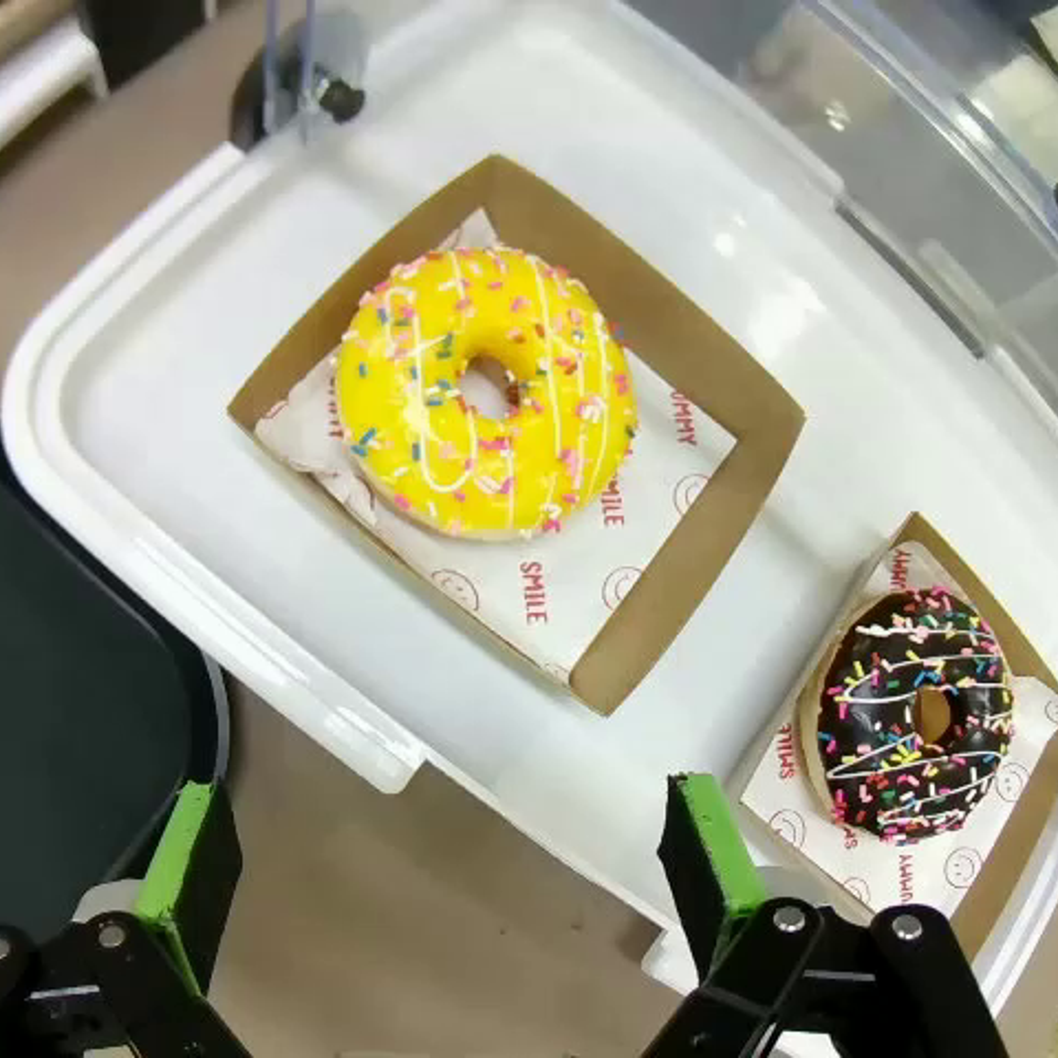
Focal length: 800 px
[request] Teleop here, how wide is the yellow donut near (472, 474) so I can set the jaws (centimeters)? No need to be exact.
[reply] Close to 9 centimeters.
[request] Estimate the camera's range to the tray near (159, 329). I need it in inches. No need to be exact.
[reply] Depth: 9 inches.
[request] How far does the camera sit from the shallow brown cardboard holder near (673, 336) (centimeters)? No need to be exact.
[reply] Looks like 27 centimeters.
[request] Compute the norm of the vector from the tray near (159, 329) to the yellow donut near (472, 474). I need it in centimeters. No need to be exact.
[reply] Close to 11 centimeters.
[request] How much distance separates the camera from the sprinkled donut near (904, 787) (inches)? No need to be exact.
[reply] Roughly 9 inches from the viewpoint.
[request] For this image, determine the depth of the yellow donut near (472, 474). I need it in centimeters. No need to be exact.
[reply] Approximately 22 centimeters.
